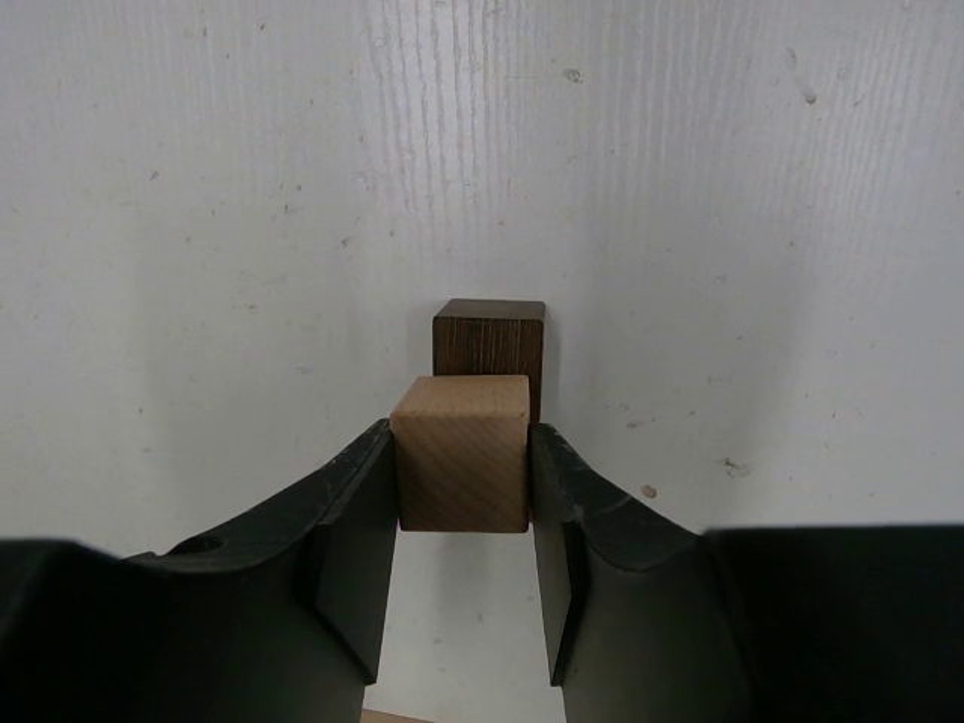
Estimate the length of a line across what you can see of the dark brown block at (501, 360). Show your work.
Actual size ~ 2.9 cm
Edge pixels: (433, 357), (541, 362)
Size in pixels = sqrt((541 - 433)**2 + (362 - 357)**2) = 108 px
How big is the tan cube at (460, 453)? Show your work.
Actual size ~ 3.7 cm
Edge pixels: (460, 377), (460, 530)
Size in pixels = 530 - 377 = 153 px
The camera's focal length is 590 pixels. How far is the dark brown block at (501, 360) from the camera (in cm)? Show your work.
Depth = focal length * actual size / size in pixels = 590 * 2.9 / 108 = 15.8 cm
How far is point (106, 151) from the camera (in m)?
0.180
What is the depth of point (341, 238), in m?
0.180
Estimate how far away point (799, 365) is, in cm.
17.6
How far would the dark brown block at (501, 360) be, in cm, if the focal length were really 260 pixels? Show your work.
Depth = focal length * actual size / size in pixels = 260 * 2.9 / 108 = 7.0 cm
